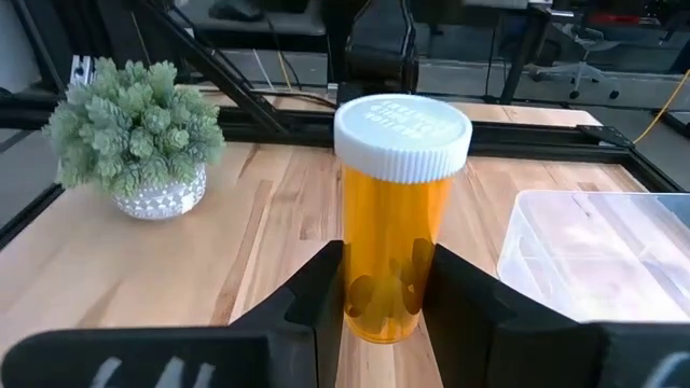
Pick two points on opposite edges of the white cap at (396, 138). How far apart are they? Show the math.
Actual size ≈ 2.8 cm
Edges: (334, 134), (467, 143)
Apparent size = √((467 − 334)² + (143 − 134)²) = 133 px
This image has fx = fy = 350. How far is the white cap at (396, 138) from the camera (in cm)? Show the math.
Depth = focal length × actual size ÷ apparent size = 350 × 2.8 ÷ 133 = 7.4 cm
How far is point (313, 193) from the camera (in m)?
0.41
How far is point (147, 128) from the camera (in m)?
0.29
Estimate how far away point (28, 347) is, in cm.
3.4
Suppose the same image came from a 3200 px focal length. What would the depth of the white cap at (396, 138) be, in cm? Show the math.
Depth = focal length × actual size ÷ apparent size = 3200 × 2.8 ÷ 133 = 67.4 cm
